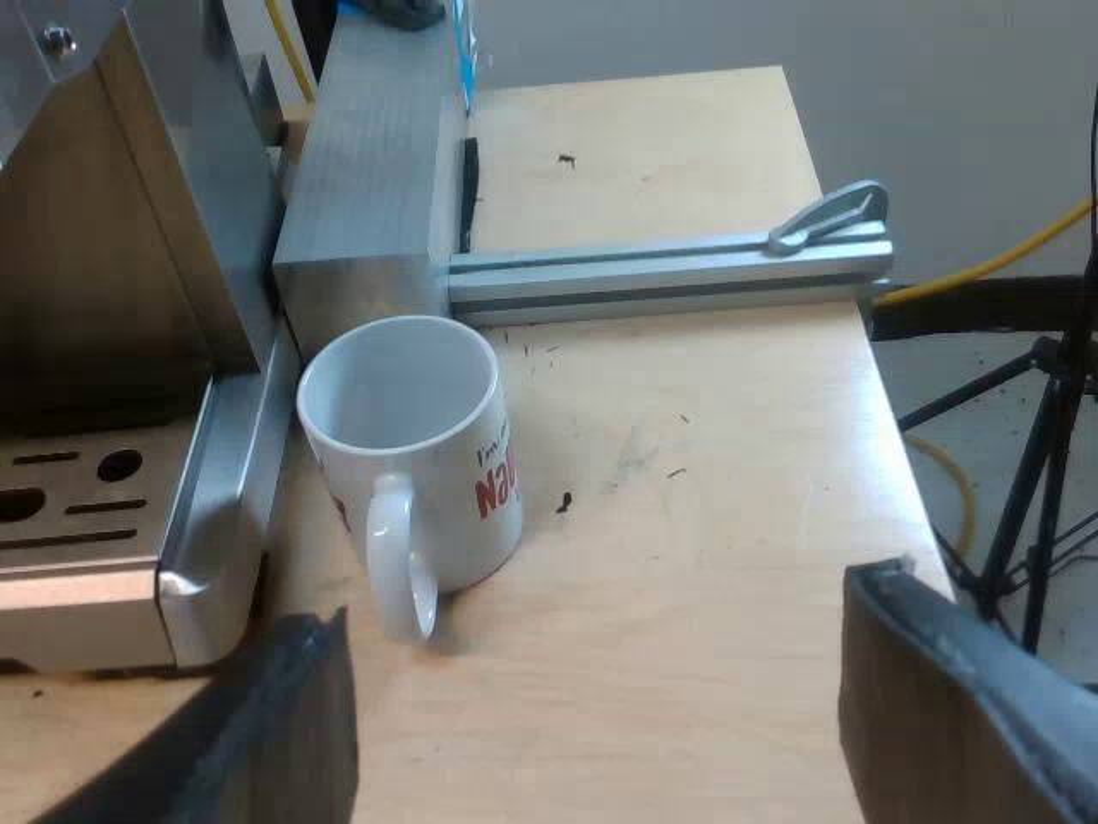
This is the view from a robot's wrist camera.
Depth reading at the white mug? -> The range from the camera to the white mug is 40.1 centimeters.
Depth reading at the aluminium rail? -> The range from the camera to the aluminium rail is 56.1 centimeters.
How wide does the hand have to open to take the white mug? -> The real width of the white mug is roughly 7.5 centimeters.
